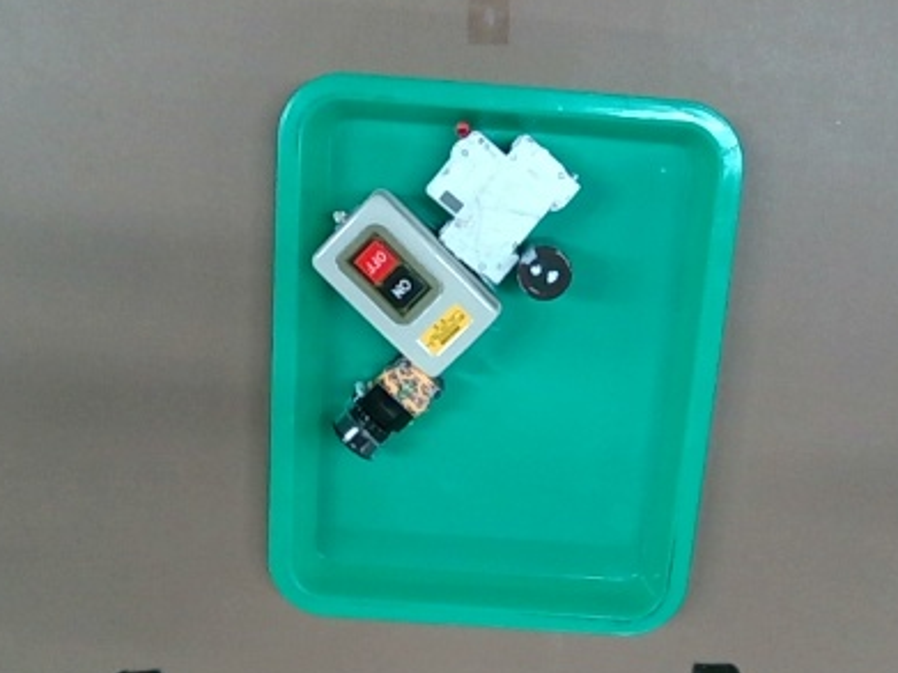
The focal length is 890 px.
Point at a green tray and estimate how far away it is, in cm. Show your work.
Location: (531, 504)
Opposite edges: (476, 623), (514, 89)
Size in the image = √((514 - 476)² + (623 - 89)²) = 535 px
Actual size ≈ 33.0 cm
Distance = focal length · actual size / size in the image = 890 · 33.0 / 535 = 54.9 cm
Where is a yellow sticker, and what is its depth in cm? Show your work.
Location: (444, 331)
Opposite edges: (427, 349), (466, 310)
Size in the image = √((466 - 427)² + (349 - 310)²) = 55 px
Actual size ≈ 3.1 cm
Distance = focal length · actual size / size in the image = 890 · 3.1 / 55 = 50.2 cm
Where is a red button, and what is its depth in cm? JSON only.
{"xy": [377, 258], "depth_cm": 48.7}
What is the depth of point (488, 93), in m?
0.498
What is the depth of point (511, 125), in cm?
51.3
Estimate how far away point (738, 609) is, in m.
0.597
